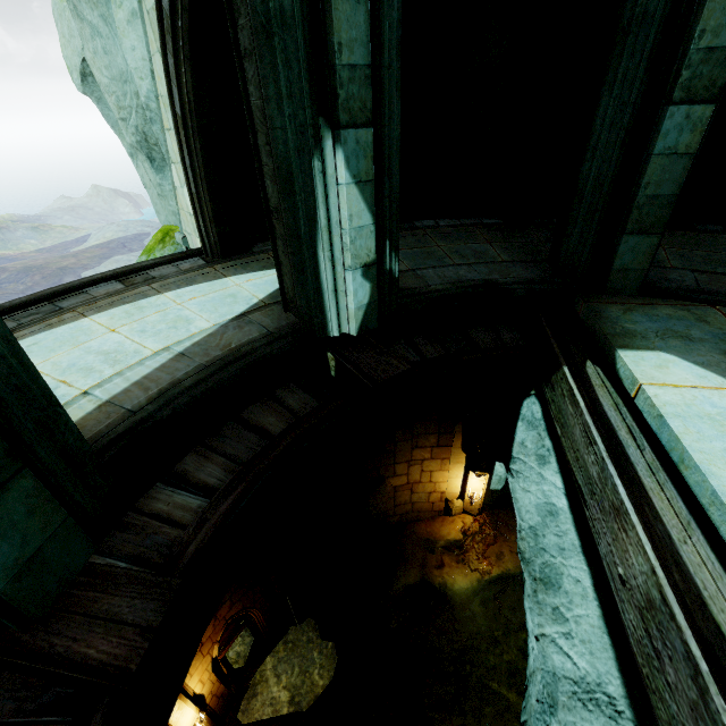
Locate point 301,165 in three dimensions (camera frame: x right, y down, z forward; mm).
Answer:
(-521, -1669, 3061)

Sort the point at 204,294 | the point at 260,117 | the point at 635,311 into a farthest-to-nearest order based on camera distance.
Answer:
the point at 204,294
the point at 635,311
the point at 260,117

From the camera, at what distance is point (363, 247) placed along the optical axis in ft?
11.7

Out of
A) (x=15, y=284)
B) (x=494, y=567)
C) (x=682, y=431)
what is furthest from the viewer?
(x=15, y=284)

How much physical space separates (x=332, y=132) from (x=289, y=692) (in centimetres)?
1491

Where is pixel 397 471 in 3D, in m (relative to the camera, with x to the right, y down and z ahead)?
(1.02, 3.18, 10.66)

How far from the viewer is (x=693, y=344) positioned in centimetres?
358

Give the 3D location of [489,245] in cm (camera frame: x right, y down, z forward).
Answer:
(214, -199, 615)

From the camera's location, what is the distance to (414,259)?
228 inches

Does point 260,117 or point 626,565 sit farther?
point 260,117

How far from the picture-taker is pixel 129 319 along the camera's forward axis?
450 centimetres

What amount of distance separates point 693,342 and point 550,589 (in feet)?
9.33

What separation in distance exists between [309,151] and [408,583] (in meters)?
12.0

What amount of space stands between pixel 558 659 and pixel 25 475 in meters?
4.13

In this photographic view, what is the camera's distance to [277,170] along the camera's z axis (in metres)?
3.08

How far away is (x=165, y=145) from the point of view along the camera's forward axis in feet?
19.2

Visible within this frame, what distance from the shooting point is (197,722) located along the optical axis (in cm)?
895

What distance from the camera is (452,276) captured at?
513 centimetres

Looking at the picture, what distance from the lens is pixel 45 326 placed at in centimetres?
445

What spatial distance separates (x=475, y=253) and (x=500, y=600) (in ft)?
35.8

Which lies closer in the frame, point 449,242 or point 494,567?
point 449,242

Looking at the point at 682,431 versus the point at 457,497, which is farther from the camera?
the point at 457,497

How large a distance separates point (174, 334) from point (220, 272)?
1.91m
